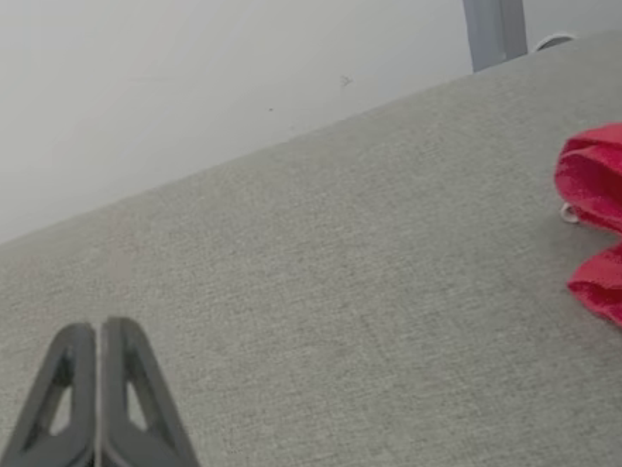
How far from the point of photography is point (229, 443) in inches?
10.42

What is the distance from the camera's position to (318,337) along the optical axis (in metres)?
0.299

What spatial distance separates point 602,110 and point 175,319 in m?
0.240

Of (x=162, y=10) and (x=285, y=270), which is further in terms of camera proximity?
(x=162, y=10)

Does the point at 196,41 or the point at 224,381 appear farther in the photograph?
the point at 196,41

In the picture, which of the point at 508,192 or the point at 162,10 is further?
the point at 162,10

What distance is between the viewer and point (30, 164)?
606 millimetres

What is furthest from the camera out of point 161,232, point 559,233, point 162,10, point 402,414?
point 162,10

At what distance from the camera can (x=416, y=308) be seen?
0.997ft

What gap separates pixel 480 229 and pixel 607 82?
5.97 inches

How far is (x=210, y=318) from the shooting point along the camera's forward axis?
0.322 metres

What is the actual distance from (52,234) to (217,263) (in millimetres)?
141

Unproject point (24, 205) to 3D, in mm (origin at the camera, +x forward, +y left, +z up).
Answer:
(626, 264, 26)

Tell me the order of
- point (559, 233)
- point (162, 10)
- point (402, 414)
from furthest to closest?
point (162, 10) > point (559, 233) > point (402, 414)

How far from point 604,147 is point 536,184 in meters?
0.080

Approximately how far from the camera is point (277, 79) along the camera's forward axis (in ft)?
2.081

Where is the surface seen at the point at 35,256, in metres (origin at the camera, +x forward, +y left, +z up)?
(0.414, 0.167, -0.015)

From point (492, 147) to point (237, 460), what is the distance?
0.714 feet

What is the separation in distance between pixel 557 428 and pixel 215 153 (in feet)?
1.475

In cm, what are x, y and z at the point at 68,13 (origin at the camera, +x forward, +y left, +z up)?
(55.0, 19.3, 18.4)

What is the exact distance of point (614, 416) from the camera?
254mm

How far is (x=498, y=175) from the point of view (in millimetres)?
373

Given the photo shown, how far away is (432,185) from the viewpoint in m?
0.378
